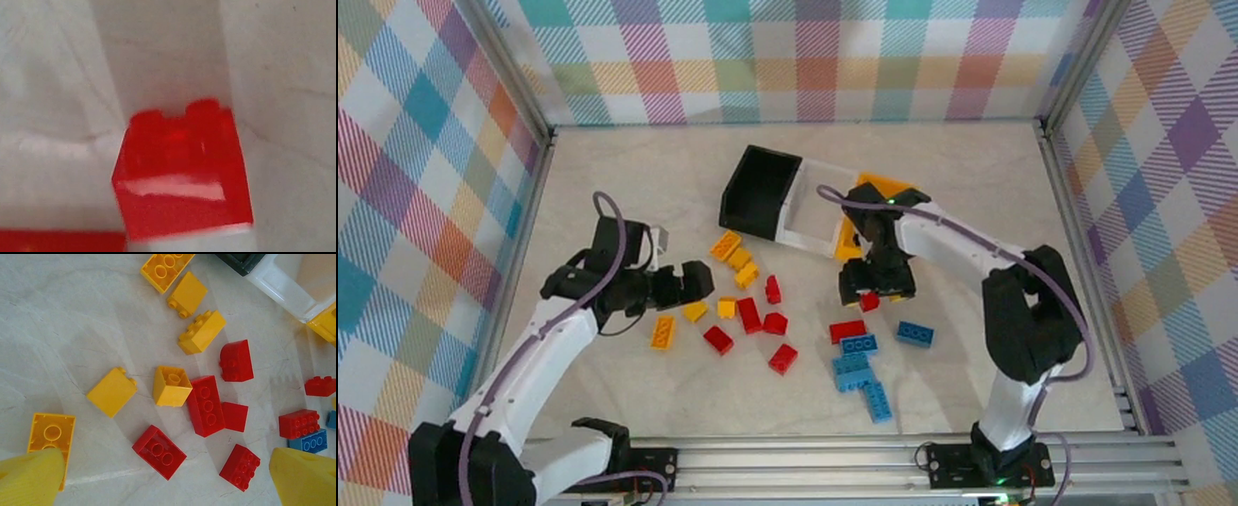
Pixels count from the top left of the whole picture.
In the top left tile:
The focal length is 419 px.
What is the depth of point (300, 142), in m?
0.124
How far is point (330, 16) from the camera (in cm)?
10.6
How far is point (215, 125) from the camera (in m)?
0.110
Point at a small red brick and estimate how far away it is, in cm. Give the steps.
Location: (182, 174)
Endpoints: (112, 181), (243, 159)
Apparent size = √((243 − 112)² + (181 − 159)²) = 133 px
Physical size ≈ 3.1 cm
Distance = focal length × physical size ÷ apparent size = 419 × 3.1 ÷ 133 = 9.8 cm
